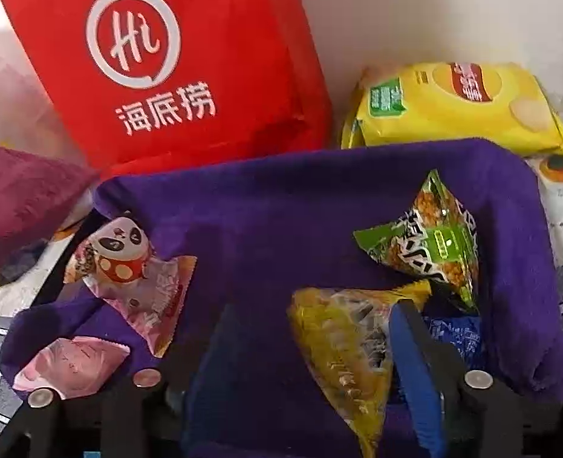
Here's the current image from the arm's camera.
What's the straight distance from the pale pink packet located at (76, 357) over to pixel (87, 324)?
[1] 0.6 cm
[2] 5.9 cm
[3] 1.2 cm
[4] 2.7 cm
2
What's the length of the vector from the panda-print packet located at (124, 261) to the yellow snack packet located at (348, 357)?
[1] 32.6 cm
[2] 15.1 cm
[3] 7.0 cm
2
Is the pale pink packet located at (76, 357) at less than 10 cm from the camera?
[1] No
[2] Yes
1
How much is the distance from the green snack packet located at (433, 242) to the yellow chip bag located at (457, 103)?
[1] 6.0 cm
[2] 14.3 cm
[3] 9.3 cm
2
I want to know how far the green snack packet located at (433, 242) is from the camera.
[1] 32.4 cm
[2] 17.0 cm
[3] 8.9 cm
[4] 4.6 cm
2
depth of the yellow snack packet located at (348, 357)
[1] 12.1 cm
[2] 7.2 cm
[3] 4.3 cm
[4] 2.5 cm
1
